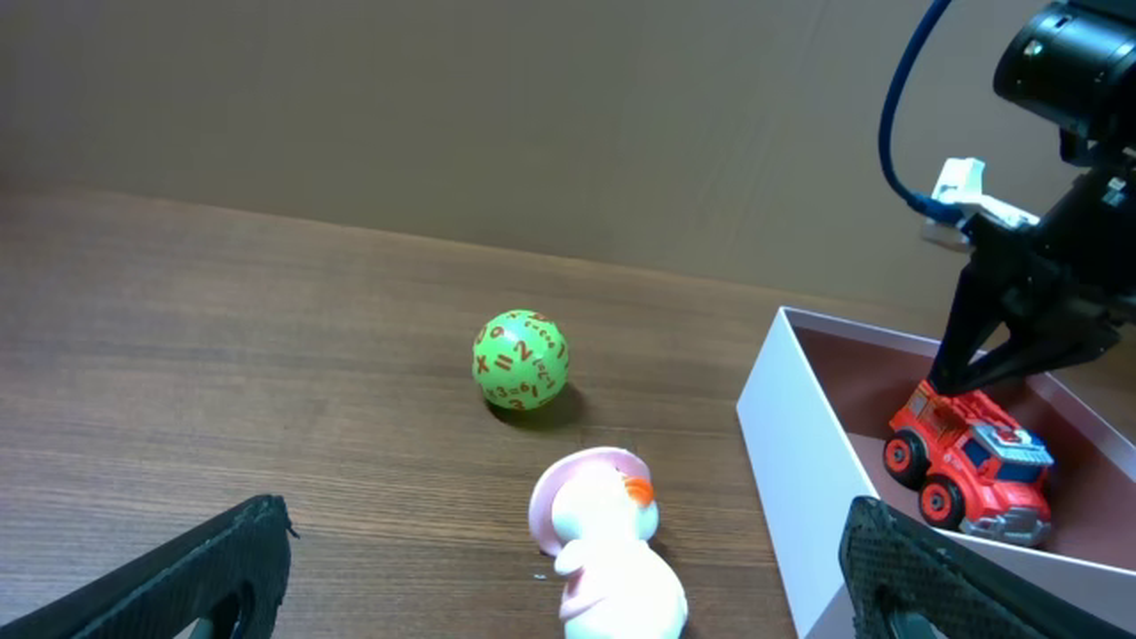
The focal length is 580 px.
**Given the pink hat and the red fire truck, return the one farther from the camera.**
Seen from the camera, of the pink hat and the red fire truck the further one is the red fire truck.

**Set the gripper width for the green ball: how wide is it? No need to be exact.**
To grasp the green ball, the gripper must open about 6 centimeters.

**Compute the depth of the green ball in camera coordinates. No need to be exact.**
The green ball lies at roughly 35 centimeters from the camera.

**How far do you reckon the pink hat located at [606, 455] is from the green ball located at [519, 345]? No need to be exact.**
The pink hat located at [606, 455] and the green ball located at [519, 345] are 9 centimeters apart.

